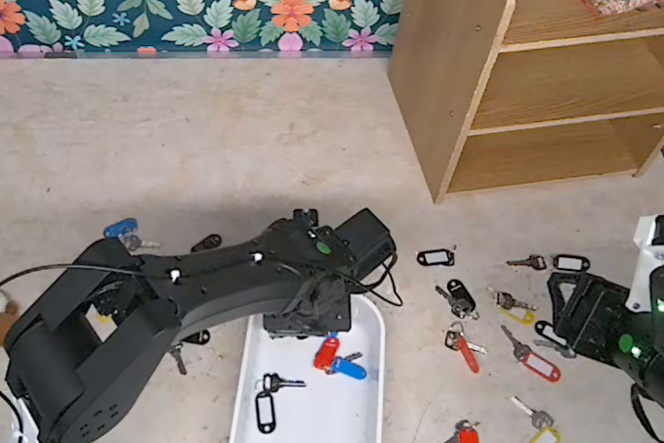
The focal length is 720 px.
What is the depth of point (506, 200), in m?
1.042
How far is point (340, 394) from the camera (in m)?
0.869
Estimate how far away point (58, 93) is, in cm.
118.5
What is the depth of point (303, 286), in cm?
63.7
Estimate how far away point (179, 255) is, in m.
0.564
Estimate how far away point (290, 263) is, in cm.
62.5
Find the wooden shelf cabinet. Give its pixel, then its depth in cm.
(498, 67), 82.3 cm
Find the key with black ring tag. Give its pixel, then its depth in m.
(461, 303), 0.938 m
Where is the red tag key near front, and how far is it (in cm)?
(466, 429), 84.3 cm
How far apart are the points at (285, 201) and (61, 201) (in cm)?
32.9
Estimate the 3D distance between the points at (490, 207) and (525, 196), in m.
0.060
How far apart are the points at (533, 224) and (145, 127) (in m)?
0.601
